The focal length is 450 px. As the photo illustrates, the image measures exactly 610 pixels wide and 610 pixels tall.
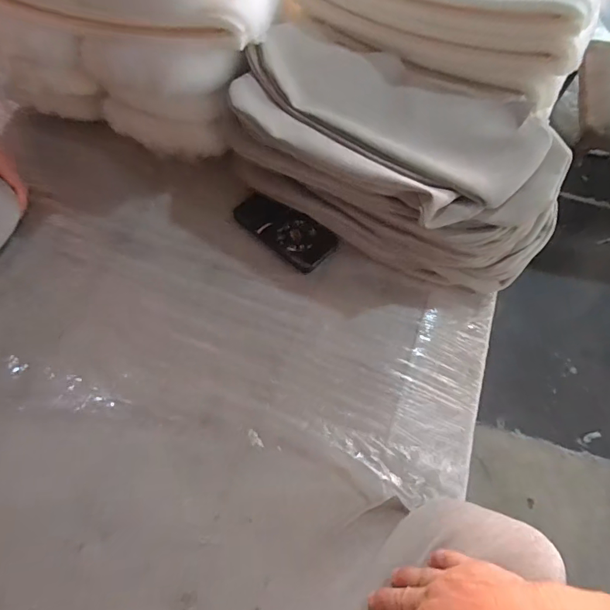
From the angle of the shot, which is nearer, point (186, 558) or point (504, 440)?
point (186, 558)

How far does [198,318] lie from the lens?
625 millimetres

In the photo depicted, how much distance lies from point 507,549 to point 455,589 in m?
0.07

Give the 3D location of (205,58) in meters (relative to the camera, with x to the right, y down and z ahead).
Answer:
(-0.141, -0.349, 0.636)

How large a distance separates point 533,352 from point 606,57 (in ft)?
3.09

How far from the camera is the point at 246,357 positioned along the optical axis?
61.0cm

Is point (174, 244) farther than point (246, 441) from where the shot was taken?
Yes

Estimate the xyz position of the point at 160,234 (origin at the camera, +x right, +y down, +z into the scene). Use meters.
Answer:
(-0.224, -0.109, 0.694)

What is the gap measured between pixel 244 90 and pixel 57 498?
58.2cm

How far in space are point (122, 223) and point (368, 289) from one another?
1.305ft

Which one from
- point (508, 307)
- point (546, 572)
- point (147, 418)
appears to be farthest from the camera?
point (508, 307)

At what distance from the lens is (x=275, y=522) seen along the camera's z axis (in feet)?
1.72

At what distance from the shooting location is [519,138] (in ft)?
2.03

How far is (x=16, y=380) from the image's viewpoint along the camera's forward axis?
0.59m

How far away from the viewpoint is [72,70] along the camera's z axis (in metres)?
0.68

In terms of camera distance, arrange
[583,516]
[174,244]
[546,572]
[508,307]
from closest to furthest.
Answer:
[546,572] < [174,244] < [583,516] < [508,307]

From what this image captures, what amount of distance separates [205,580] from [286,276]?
0.40m

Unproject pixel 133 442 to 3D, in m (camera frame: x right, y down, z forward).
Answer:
(-0.214, 0.172, 0.560)

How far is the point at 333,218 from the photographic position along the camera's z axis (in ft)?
2.25

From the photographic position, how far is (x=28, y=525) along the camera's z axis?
514 millimetres

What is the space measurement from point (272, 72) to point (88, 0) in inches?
9.95

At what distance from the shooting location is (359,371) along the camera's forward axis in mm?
605
